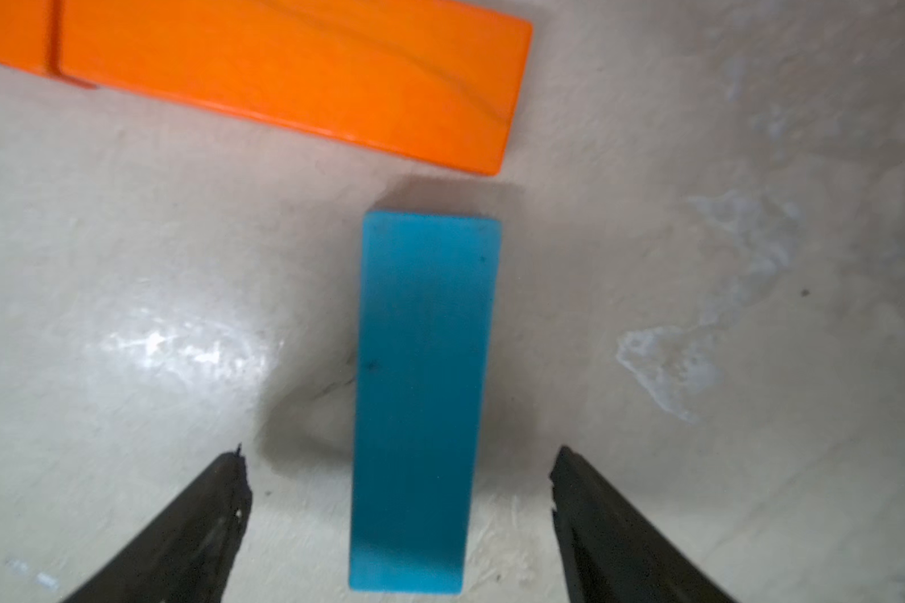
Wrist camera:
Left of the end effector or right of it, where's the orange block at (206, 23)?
left

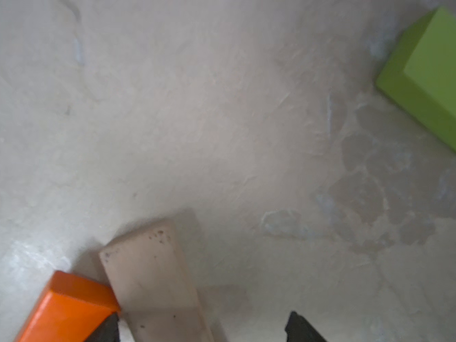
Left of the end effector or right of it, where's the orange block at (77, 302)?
left

